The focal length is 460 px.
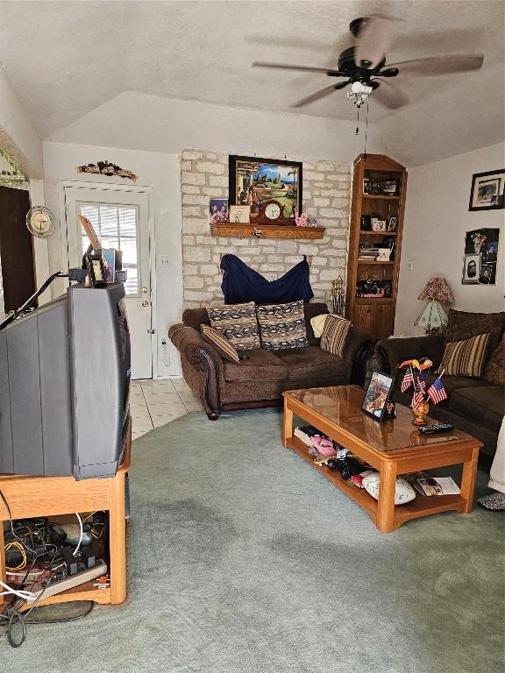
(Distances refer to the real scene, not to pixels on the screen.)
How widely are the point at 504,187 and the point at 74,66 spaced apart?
140 inches

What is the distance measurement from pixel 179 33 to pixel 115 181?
1.96 meters

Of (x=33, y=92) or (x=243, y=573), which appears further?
(x=33, y=92)

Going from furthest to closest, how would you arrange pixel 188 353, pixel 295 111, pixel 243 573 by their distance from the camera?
pixel 295 111
pixel 188 353
pixel 243 573

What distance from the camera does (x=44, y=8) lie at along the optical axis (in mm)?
2113

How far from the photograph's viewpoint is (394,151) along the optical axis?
4.98 metres

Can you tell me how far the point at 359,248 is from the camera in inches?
211

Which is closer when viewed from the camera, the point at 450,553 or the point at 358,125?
the point at 450,553

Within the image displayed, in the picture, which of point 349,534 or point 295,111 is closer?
point 349,534

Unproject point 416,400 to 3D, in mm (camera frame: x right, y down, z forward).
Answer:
(933, 366, 2582)

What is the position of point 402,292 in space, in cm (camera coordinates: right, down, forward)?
(177, -52, 537)

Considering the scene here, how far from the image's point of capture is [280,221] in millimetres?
4996

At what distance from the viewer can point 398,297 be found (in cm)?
545

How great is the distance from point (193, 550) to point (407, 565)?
0.93 meters

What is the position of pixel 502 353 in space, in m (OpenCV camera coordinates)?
(1.80, 0.12, 3.27)

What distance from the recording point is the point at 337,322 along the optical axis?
14.5 feet

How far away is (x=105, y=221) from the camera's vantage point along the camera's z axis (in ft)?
15.0

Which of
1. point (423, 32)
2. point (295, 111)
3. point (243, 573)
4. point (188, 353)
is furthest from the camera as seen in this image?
point (295, 111)

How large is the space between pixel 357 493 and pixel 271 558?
64cm

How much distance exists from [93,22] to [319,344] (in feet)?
10.4

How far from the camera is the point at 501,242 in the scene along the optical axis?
4043 mm

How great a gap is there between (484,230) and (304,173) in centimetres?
197

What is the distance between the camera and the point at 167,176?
15.4ft
